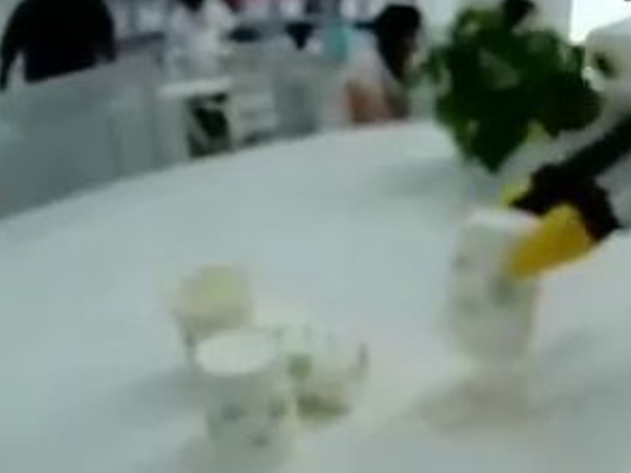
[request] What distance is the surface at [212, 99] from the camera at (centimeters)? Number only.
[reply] 269
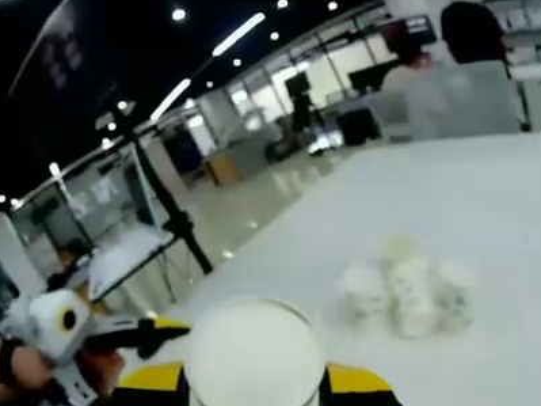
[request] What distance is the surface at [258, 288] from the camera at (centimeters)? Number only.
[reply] 58
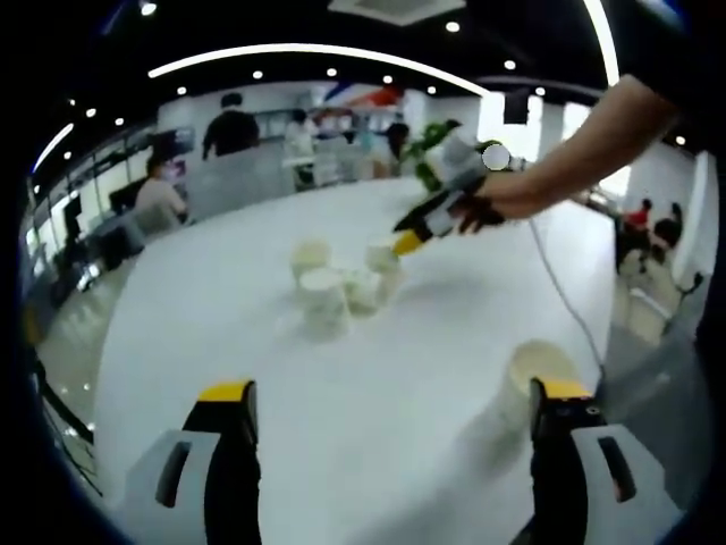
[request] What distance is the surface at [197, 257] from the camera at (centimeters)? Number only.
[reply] 52
